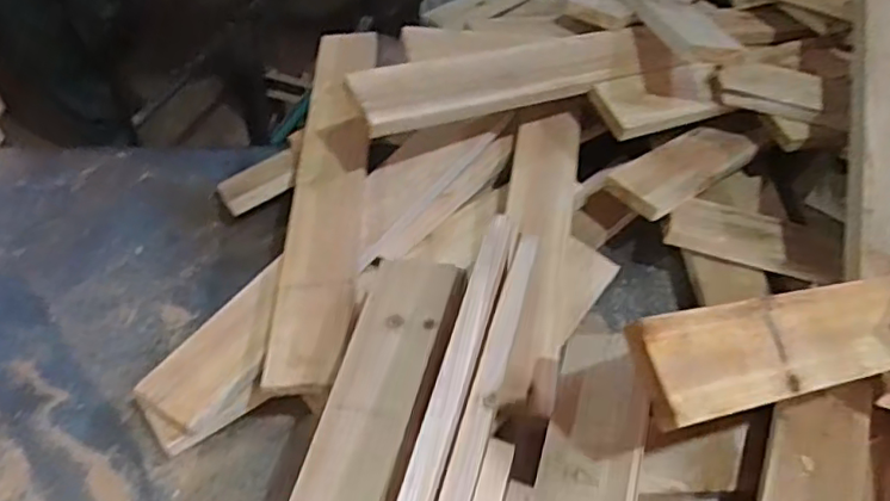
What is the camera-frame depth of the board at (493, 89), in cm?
75.3
